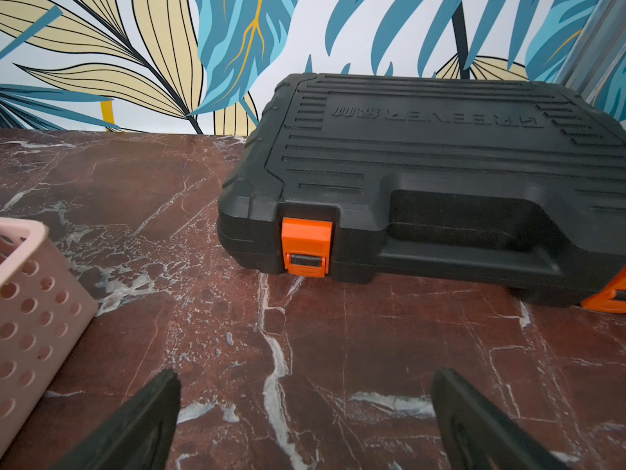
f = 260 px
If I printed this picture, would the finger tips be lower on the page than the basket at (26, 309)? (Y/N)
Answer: Y
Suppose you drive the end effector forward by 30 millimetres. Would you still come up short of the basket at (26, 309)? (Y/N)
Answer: Y
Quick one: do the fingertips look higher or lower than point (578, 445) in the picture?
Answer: higher
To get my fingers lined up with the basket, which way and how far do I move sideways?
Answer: left by 165 millimetres
